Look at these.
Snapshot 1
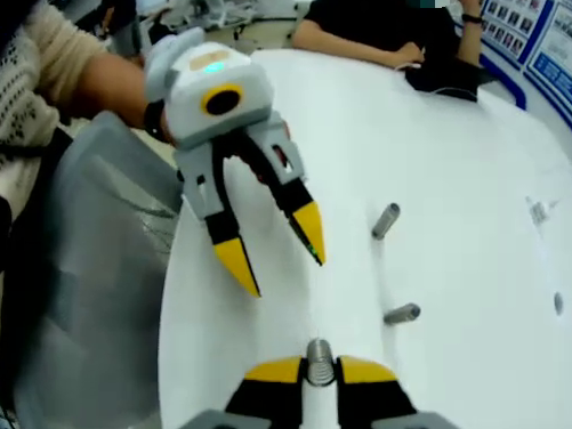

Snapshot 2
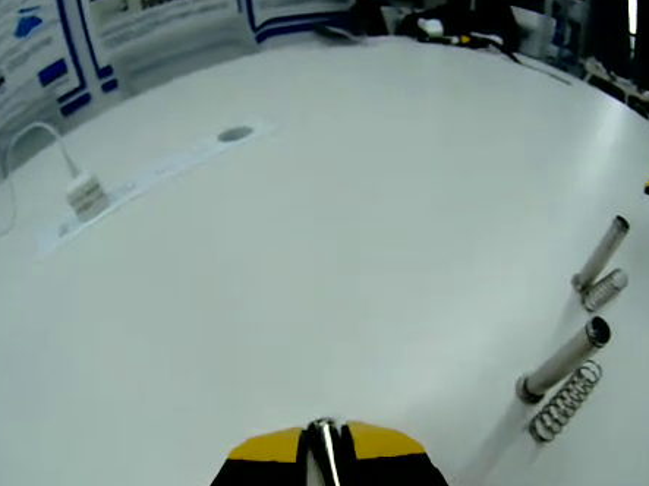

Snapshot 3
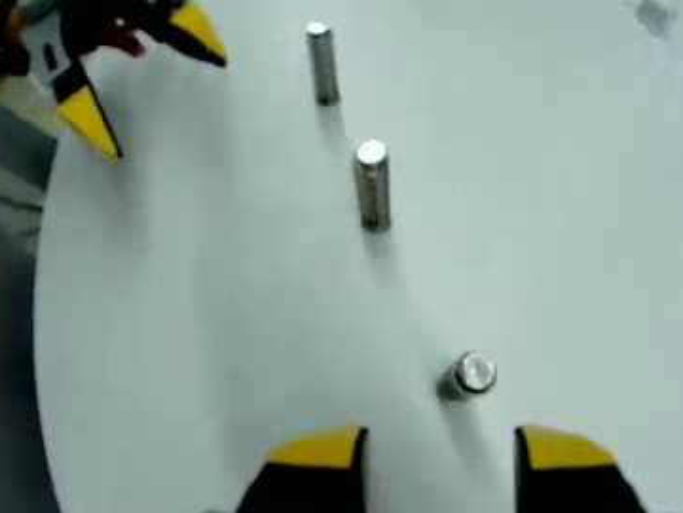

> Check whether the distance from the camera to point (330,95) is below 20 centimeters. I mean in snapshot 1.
no
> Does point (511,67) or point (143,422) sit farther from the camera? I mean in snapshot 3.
point (511,67)
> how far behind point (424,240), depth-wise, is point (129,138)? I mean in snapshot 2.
20.0 centimeters
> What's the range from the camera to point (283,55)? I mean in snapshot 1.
52.8 centimeters
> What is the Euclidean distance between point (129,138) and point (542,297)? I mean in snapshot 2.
52.0 centimeters
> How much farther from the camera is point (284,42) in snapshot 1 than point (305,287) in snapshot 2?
220.2 centimeters
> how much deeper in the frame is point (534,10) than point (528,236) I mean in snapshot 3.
8.7 centimeters
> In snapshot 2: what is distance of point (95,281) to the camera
18.0 centimeters
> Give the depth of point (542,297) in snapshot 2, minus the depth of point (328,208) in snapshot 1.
-12.8 centimeters
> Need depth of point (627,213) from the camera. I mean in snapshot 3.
19.2 centimeters
